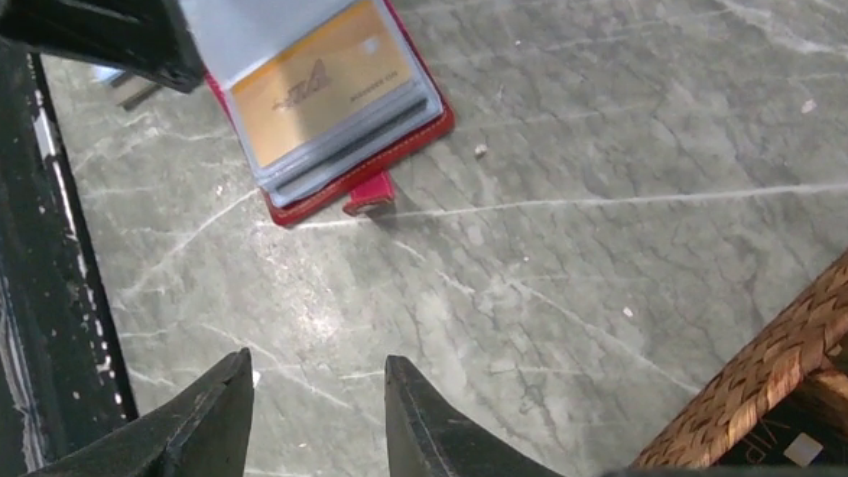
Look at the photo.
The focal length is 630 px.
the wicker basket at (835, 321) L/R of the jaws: right
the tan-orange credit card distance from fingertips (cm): 20.1
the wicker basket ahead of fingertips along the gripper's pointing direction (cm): 2.6
